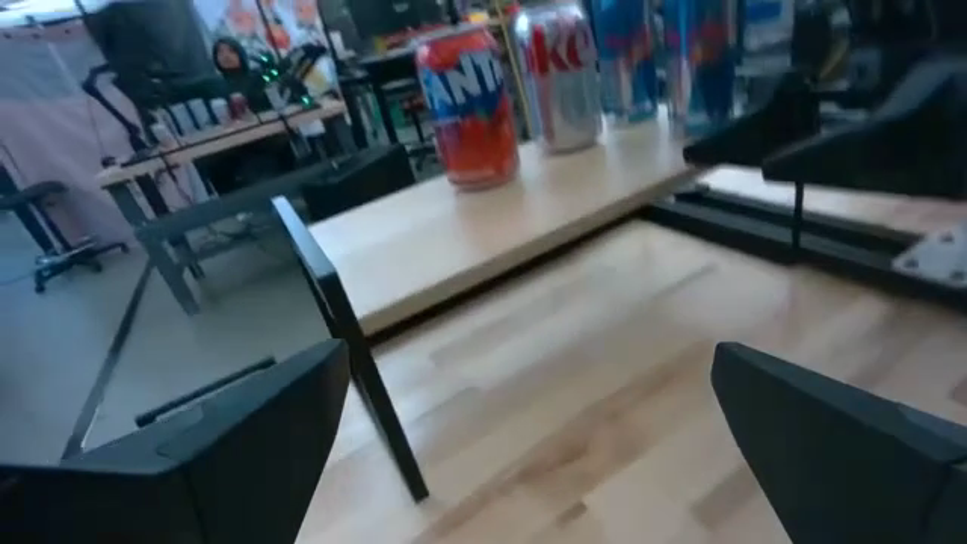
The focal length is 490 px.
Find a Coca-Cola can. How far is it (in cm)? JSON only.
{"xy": [552, 27], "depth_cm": 40.1}
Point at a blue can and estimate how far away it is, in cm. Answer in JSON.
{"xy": [703, 35], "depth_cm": 37.3}
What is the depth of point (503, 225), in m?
0.345
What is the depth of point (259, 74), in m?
2.916
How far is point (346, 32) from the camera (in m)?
3.257
